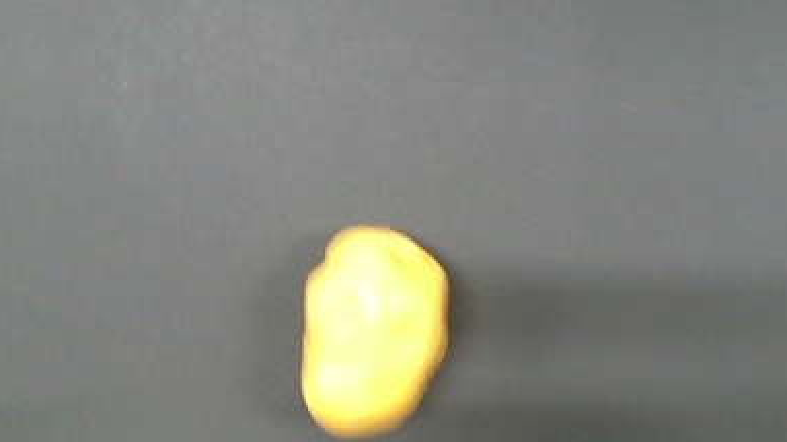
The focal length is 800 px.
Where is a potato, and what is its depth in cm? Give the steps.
Location: (377, 332)
Endpoints: (372, 437), (379, 228)
Span in pixels = √((379 − 372)² + (437 − 228)²) = 209 px
Real span ≈ 9.4 cm
Distance from the camera = focal length × real span / span in pixels = 800 × 9.4 / 209 = 36.0 cm
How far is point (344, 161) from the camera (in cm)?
37.6
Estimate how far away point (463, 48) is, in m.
0.37
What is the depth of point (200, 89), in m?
0.37
